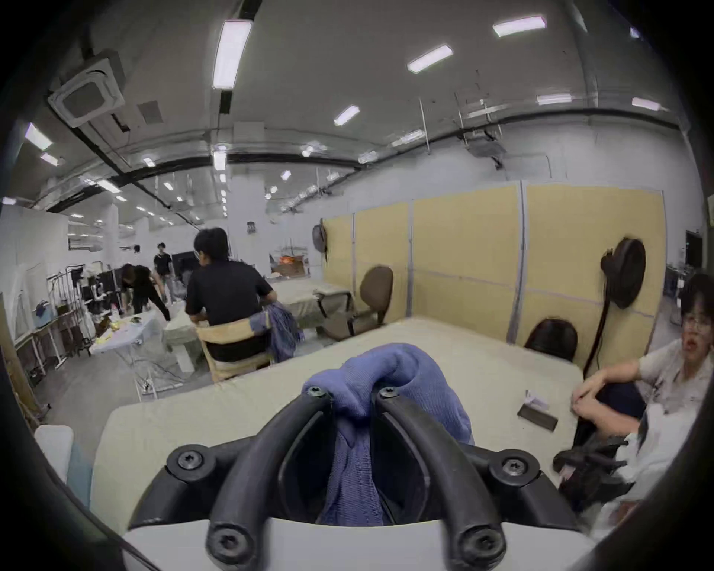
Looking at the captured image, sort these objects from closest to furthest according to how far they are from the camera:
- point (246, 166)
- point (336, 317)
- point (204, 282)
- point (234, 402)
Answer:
1. point (234, 402)
2. point (204, 282)
3. point (336, 317)
4. point (246, 166)

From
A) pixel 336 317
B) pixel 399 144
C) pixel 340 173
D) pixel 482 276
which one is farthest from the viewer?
pixel 340 173

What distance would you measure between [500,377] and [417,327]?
63.5cm

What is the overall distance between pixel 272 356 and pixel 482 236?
5.188 ft

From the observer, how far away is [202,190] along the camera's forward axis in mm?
5470

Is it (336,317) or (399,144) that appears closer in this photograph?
(336,317)

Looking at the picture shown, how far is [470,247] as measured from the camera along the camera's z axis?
1356 millimetres

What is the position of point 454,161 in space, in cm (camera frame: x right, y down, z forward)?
(314.3, -404.1, 557.2)

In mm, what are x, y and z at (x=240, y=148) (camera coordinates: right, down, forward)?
(-3568, -4223, 4923)

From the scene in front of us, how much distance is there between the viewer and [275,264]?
647.8cm

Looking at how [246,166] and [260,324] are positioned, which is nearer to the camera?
[260,324]

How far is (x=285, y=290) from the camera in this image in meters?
2.464

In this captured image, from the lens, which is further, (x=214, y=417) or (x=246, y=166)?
(x=246, y=166)

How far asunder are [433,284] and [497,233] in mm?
698

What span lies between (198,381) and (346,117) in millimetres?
7705

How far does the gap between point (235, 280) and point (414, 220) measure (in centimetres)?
148.9

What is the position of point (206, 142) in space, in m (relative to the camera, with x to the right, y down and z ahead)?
(-4.058, -3.895, 3.848)

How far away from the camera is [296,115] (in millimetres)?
5101

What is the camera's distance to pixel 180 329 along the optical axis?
141.9cm

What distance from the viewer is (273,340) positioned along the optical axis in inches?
44.24

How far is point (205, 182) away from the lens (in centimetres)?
540.2

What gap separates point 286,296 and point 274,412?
1641 millimetres

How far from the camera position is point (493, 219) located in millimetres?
1168
